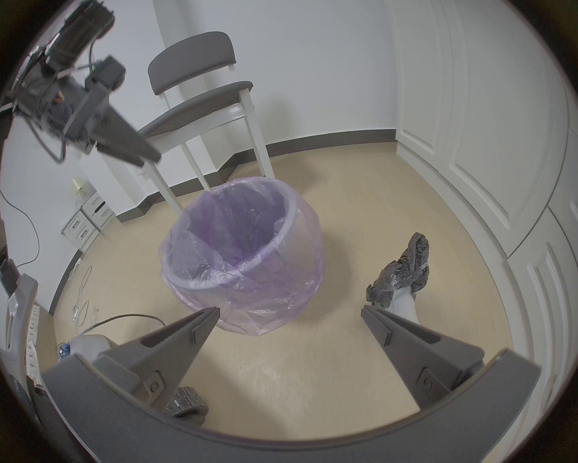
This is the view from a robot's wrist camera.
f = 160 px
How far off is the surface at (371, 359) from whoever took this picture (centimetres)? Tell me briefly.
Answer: About 22.9 cm from the camera.
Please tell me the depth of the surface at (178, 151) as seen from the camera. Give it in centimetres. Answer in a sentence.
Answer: It's roughly 75.7 cm from the lens.
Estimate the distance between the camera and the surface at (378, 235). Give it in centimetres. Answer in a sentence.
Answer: The depth is 42.1 cm.
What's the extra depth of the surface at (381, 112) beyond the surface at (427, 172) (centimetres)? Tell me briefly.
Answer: 22.8 cm.
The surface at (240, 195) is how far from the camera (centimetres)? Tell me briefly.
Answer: Roughly 30.2 cm.
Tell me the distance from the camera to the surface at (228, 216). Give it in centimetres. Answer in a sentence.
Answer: It's roughly 30.0 cm from the lens.
